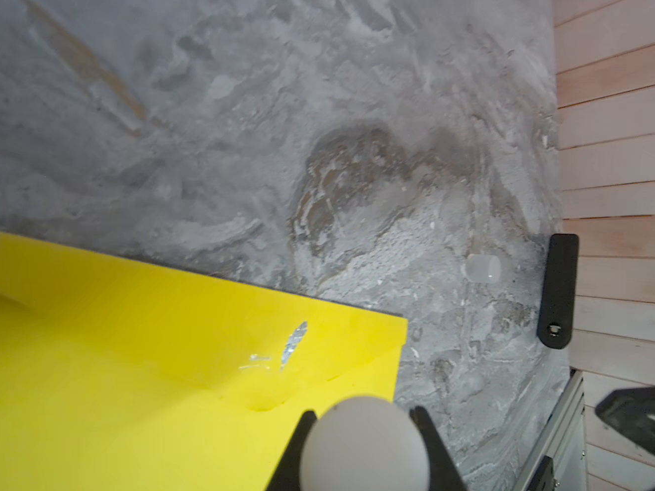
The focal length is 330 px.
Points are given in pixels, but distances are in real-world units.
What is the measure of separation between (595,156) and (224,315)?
25.34 inches

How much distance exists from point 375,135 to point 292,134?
0.069m

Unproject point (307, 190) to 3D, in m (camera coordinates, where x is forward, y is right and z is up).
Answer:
(0.196, -0.011, 0.030)

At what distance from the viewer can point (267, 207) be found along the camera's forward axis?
0.593 ft

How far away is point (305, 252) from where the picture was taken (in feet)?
0.646

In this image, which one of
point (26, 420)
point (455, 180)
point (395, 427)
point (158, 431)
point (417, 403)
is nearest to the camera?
point (395, 427)

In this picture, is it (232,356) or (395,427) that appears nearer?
(395,427)

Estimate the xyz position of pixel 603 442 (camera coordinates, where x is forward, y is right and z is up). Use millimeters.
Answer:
(611, 545, -362)

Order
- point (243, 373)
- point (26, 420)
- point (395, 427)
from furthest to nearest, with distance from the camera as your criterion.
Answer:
point (243, 373) > point (26, 420) > point (395, 427)

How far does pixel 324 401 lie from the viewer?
20.6cm

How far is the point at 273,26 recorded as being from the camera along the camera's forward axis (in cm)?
18.0

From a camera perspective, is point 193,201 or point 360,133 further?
point 360,133

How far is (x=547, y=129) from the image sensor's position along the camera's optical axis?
0.460m

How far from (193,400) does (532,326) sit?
436 millimetres

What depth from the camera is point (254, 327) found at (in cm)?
17.7

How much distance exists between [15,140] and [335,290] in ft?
0.503

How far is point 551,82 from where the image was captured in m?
0.468

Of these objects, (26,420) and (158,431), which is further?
(158,431)

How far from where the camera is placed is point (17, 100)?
0.123 m

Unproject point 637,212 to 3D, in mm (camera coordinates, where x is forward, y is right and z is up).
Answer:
(496, 511, 50)

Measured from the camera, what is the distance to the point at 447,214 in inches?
11.50

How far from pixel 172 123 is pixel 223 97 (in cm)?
2.7

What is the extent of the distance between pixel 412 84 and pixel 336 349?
0.194 metres
